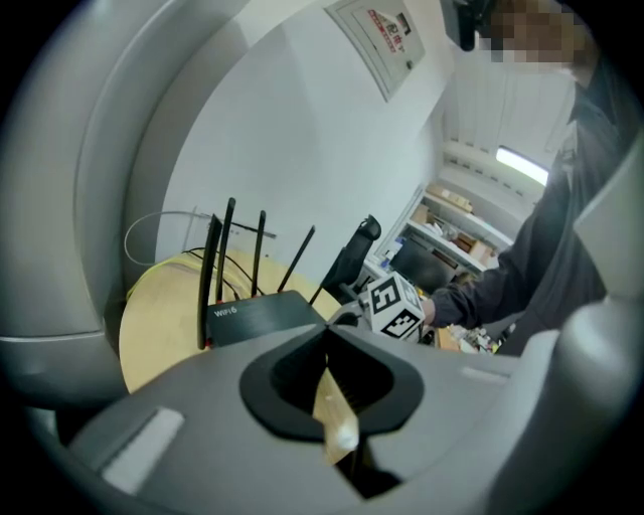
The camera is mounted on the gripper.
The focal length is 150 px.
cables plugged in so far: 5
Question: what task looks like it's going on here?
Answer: handling a gripper near a table

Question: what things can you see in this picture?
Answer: there's a router on a round table, a cube with printed markers, a black chair, shelves full of stuff, a wall panel and a person in dark clothes.

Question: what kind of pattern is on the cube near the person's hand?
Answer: it has blocky black and white markings, like fiducial tags.

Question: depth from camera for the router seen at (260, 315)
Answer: about 26.4 centimeters

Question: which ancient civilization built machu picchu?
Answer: the inca

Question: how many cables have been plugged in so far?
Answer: 5 cables

